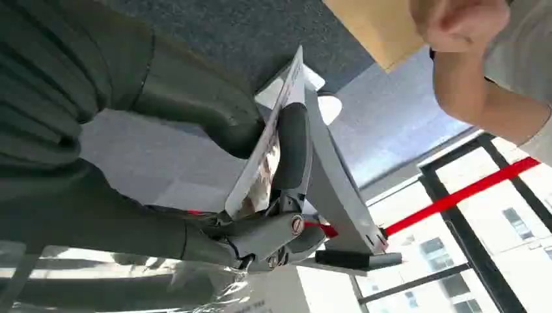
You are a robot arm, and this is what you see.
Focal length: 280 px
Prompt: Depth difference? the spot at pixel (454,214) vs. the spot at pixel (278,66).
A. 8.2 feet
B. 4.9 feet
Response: B.

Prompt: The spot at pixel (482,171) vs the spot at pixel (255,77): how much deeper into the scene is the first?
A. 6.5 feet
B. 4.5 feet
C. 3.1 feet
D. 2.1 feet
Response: B.

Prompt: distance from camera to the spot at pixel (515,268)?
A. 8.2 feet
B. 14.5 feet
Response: A.

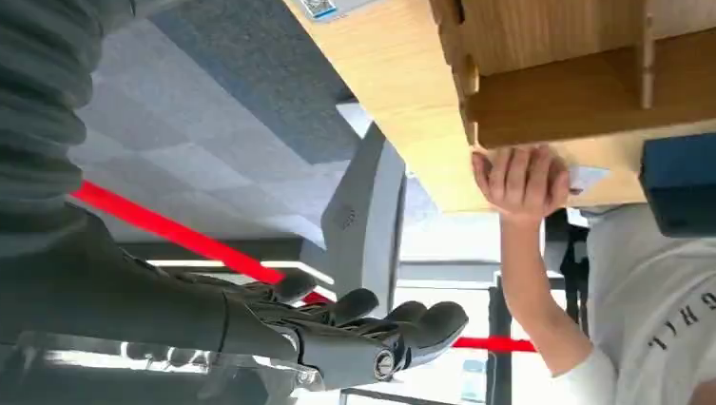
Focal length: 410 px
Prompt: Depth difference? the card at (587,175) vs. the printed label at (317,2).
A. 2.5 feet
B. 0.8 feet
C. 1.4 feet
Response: B.

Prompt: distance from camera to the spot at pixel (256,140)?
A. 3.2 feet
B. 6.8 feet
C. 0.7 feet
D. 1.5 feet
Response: B.

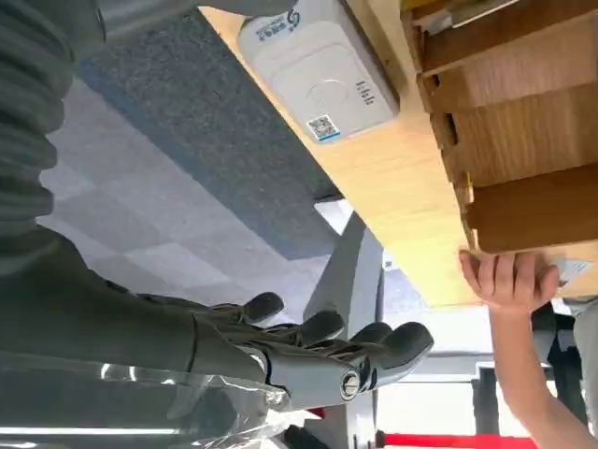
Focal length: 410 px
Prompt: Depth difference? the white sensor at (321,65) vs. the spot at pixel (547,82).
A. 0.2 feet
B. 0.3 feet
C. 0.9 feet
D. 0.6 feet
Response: A.

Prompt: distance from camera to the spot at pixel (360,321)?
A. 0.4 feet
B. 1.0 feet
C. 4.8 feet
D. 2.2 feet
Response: C.

